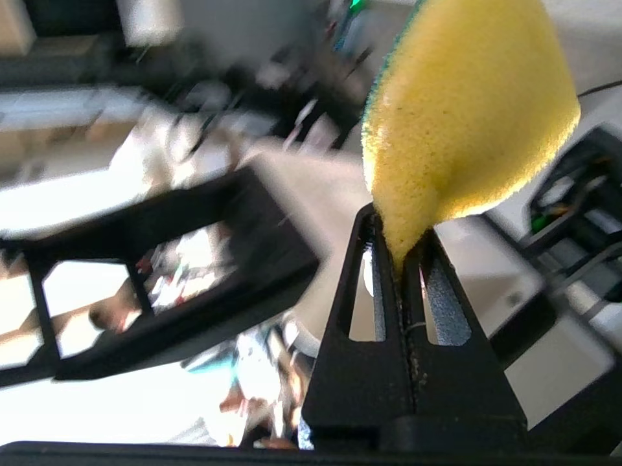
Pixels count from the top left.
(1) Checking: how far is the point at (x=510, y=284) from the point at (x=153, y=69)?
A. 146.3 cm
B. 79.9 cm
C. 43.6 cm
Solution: C
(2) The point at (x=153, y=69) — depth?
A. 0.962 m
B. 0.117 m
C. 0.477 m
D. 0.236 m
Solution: C
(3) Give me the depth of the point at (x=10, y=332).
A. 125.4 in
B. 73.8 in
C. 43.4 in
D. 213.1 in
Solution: A
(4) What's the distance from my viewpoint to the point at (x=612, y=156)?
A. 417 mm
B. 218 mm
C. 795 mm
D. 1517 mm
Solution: C
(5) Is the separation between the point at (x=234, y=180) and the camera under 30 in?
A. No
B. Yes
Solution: B
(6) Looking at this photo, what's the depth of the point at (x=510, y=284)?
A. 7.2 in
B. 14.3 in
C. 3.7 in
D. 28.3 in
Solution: B
